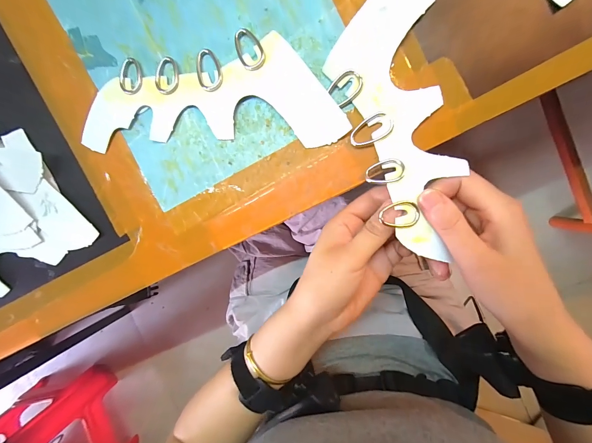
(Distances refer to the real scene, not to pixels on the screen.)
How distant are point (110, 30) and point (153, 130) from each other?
3.73 inches

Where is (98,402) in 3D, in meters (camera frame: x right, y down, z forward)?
(-0.763, 0.702, 1.072)

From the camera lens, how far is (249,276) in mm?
431

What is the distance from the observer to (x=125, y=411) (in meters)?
1.113

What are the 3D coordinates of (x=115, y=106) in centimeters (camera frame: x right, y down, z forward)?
(-15.5, -9.9, 23.9)

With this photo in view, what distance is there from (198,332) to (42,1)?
1194 mm

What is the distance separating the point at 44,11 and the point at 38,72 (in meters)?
0.051

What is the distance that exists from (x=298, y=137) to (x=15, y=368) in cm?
97.7

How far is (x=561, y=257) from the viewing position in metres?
0.870

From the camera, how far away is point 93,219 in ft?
0.834

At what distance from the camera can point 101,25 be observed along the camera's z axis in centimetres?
23.8

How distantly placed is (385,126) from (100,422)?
1.473 metres

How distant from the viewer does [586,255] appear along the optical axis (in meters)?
0.849

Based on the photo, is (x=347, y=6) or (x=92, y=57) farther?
(x=92, y=57)

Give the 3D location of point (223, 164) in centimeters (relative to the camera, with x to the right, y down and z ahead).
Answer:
(-6.1, -4.8, 23.5)

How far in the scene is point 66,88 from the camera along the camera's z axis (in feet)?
0.811

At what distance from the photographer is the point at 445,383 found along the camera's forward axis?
0.322m

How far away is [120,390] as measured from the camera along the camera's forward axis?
43.38 inches

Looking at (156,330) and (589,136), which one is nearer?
(589,136)

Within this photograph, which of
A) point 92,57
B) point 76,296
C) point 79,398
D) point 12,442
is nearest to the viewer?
point 92,57

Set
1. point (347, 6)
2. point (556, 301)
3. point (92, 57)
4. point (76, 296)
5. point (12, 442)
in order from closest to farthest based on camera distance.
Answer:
1. point (556, 301)
2. point (347, 6)
3. point (92, 57)
4. point (76, 296)
5. point (12, 442)

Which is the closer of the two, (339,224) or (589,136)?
(339,224)

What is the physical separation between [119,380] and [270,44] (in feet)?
4.464
